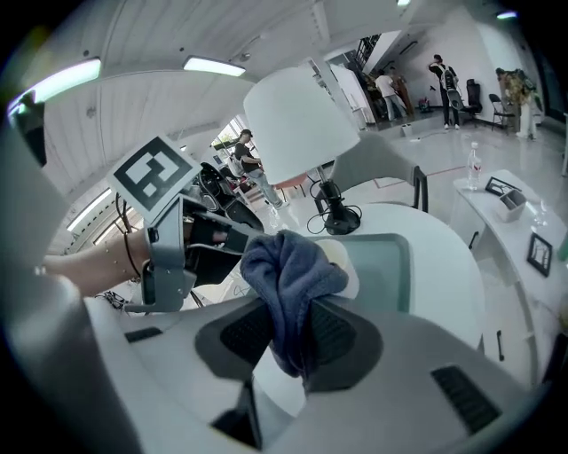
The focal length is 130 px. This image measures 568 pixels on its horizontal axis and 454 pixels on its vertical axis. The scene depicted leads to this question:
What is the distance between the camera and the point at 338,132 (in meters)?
0.176

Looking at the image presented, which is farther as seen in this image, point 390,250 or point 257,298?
point 390,250

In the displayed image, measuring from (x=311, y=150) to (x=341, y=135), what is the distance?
57mm

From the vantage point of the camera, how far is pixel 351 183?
68.8cm

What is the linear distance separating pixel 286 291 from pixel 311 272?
2.3cm

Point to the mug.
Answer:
[342, 258]

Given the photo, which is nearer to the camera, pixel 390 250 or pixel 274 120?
pixel 274 120

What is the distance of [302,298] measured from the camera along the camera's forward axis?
0.086 metres

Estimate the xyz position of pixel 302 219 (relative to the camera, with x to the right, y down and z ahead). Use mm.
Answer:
(202, -84, 1836)

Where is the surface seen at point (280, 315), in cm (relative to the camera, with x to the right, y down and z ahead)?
(-0.5, 6.3, 8.3)

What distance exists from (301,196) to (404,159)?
2057 millimetres

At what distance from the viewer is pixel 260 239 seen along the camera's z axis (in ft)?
0.357

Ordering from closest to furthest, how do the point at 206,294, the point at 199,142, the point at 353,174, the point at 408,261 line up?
the point at 408,261, the point at 353,174, the point at 206,294, the point at 199,142

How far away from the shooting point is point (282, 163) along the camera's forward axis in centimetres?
20.3

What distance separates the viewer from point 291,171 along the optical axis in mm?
202

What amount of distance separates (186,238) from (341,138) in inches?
9.34

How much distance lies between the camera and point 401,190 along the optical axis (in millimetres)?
1213

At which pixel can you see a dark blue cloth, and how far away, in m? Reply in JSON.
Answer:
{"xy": [289, 270], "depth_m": 0.095}

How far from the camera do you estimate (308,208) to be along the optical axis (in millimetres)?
1965
